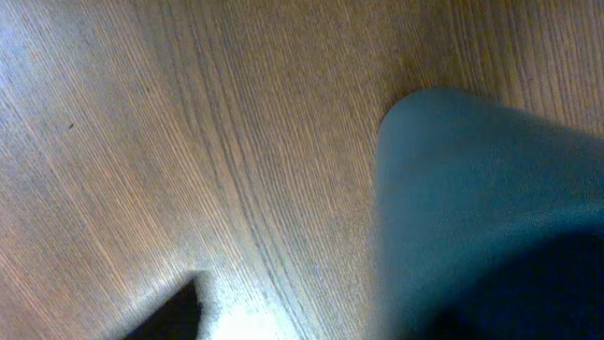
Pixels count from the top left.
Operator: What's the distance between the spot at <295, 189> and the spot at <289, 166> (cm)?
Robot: ~1.7 centimetres
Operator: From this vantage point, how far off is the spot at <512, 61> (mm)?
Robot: ~206 millimetres
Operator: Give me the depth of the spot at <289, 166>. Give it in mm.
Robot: ~229 millimetres
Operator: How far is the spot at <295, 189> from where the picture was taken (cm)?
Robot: ~23.3 centimetres
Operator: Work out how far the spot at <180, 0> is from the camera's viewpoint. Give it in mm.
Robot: ~200 millimetres
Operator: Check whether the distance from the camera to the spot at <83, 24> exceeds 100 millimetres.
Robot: yes
